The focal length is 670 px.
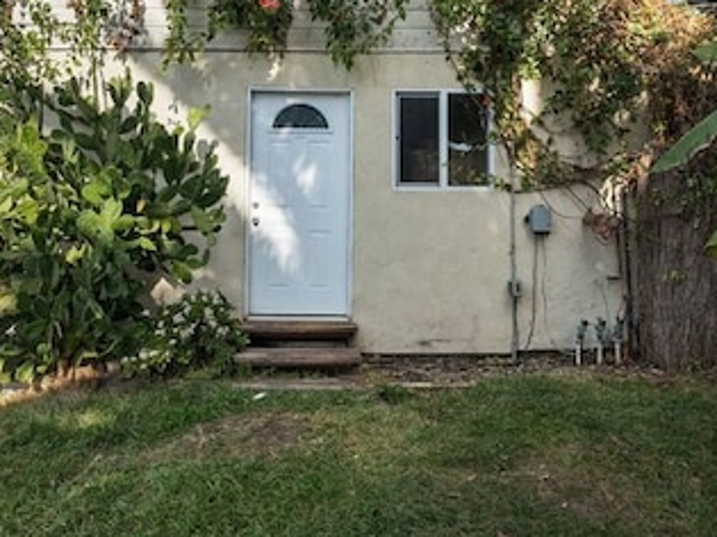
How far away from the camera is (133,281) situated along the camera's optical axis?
509cm

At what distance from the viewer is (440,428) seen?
13.5ft

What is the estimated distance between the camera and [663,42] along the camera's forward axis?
5711mm

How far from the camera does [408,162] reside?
6.11 m

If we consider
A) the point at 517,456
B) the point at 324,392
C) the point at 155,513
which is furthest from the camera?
the point at 324,392

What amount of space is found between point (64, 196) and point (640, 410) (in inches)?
167

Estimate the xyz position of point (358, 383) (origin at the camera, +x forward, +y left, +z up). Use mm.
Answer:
(5362, 25, -877)

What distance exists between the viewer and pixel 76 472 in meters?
3.58

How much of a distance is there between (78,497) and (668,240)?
4.77 metres

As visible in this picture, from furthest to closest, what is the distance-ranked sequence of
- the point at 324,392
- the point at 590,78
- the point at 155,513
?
the point at 590,78 → the point at 324,392 → the point at 155,513

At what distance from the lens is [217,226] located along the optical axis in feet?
17.2

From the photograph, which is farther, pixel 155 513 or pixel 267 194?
pixel 267 194

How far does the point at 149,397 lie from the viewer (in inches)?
181

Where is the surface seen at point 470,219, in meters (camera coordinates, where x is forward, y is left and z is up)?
(6.16, -0.98, 0.46)

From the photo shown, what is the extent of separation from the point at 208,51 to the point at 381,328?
2.94 meters

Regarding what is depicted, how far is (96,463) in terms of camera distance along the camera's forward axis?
365 centimetres

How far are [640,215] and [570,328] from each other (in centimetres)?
117

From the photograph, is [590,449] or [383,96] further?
[383,96]

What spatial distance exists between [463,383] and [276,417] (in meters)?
1.81

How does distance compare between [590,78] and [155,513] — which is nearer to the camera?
[155,513]

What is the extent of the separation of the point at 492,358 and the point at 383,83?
2.66 m

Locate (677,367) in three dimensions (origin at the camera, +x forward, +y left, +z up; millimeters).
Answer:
(5764, -2522, -764)

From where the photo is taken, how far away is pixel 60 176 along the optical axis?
497cm
